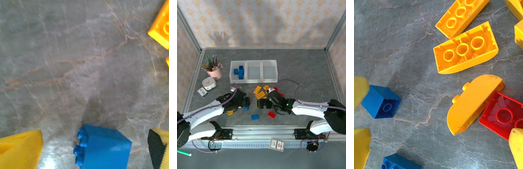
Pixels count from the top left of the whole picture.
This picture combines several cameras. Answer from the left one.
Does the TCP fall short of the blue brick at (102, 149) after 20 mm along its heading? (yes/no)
No
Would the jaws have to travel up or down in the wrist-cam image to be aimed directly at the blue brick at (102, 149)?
Down
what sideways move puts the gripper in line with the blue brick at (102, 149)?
7 mm right
